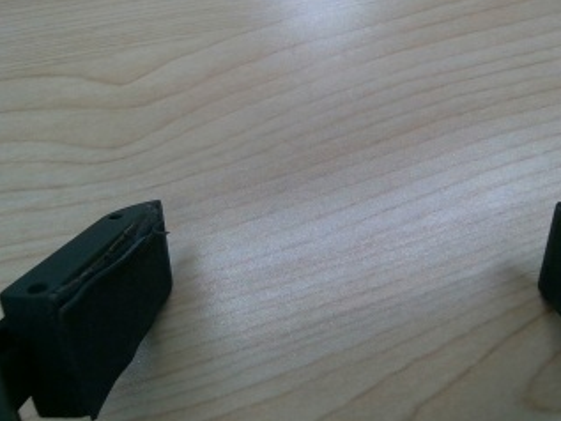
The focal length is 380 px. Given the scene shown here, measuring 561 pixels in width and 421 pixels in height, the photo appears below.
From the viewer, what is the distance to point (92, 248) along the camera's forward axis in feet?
0.222

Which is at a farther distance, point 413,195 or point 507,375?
point 413,195

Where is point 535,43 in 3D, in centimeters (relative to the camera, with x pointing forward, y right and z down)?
(12.2, 8.7, -5.7)

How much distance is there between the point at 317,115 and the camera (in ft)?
0.382

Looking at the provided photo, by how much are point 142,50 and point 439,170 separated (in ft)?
0.345

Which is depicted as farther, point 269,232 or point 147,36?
point 147,36

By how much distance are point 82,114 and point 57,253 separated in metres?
0.072

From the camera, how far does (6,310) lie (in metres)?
0.057

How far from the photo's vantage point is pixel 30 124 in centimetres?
12.4

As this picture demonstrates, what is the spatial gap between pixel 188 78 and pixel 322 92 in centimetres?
4.4

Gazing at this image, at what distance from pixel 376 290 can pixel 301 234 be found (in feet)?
0.078

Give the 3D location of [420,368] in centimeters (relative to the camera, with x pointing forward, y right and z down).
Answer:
(8.5, 3.2, 3.6)

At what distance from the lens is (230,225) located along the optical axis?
0.341ft

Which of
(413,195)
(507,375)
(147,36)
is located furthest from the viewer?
(147,36)

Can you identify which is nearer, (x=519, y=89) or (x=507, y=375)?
(x=507, y=375)

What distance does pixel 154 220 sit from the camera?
0.265ft

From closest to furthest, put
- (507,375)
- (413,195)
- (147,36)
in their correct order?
(507,375) < (413,195) < (147,36)

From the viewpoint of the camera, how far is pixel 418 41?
126 mm

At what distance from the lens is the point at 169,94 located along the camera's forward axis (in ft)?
0.408

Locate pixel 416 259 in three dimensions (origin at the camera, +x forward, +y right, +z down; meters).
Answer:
(0.095, 0.035, 0.012)

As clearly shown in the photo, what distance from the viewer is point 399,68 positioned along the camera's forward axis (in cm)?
12.2
